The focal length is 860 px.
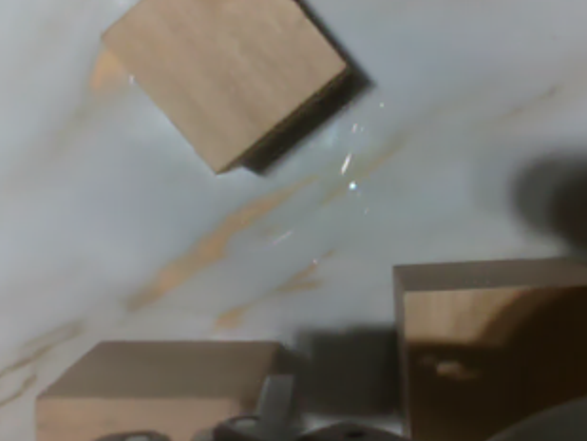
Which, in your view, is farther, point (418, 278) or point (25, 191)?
point (25, 191)

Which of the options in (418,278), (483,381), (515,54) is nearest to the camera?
(483,381)

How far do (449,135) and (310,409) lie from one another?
0.10 meters

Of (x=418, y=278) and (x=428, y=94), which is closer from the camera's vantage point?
(x=418, y=278)

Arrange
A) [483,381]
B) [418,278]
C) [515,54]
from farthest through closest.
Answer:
[515,54] > [418,278] > [483,381]

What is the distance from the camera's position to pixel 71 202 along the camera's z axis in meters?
0.29

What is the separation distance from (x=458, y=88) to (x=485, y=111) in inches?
0.45

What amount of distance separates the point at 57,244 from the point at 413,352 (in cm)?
13.2

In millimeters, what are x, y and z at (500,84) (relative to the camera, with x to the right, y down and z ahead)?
(68, -45, 278)

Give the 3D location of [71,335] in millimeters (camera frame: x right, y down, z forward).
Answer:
(-75, 39, 297)

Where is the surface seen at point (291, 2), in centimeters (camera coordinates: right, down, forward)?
(-0.1, -5.9, 23.2)

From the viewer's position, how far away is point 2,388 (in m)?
0.30

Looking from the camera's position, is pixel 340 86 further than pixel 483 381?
Yes

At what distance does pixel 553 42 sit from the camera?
0.904ft

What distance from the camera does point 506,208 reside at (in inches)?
11.08

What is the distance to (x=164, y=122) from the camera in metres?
0.29

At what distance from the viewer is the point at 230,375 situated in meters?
0.26

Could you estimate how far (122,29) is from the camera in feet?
0.78

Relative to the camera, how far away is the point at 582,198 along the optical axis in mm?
279

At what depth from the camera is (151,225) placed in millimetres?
291

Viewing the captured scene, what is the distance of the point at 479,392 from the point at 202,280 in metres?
0.10

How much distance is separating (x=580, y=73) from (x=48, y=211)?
7.19 inches
